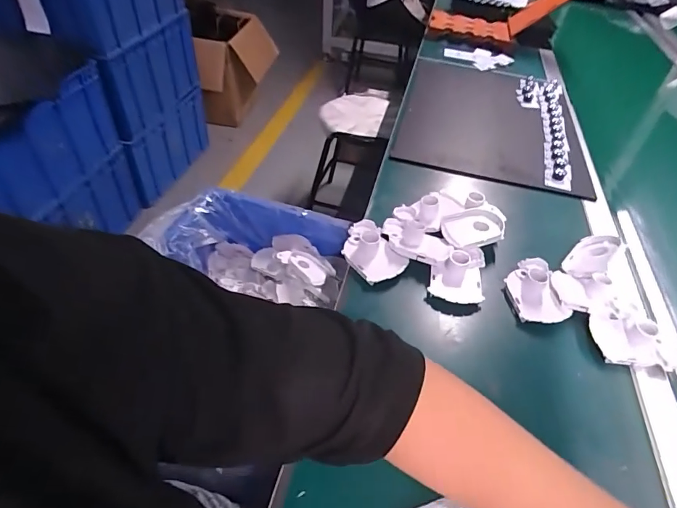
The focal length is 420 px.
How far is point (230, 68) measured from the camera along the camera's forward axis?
1.762 meters

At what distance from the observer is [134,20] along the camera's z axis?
1260mm

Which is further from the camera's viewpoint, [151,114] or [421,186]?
[151,114]

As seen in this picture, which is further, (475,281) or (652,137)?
(652,137)

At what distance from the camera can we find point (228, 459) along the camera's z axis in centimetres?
24.6

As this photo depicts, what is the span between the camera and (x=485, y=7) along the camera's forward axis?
4.124 feet

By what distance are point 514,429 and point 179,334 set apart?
21.0 centimetres

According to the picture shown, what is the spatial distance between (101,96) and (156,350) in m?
1.309

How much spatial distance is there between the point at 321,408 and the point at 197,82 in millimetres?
1688

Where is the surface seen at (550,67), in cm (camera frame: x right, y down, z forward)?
(57.8, -50.6, 110.4)

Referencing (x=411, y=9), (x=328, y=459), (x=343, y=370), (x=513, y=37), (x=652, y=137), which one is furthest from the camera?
(x=411, y=9)

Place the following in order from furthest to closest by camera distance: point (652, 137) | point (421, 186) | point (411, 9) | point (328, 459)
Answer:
point (411, 9), point (652, 137), point (421, 186), point (328, 459)

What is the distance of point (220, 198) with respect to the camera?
0.864 meters

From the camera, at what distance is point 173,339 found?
0.196 meters

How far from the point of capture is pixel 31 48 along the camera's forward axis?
1.177 m

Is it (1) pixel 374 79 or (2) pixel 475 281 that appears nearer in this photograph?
(2) pixel 475 281

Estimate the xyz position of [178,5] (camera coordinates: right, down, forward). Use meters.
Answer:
(-0.507, -0.796, 1.402)

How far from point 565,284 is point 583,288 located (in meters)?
0.021

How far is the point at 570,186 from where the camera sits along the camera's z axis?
0.695 metres

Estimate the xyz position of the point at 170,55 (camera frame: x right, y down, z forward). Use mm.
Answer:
(-547, -657, 1450)

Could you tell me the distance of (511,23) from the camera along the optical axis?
111.6 cm

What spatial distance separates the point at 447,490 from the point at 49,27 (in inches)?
55.32

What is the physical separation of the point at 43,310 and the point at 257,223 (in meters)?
0.725
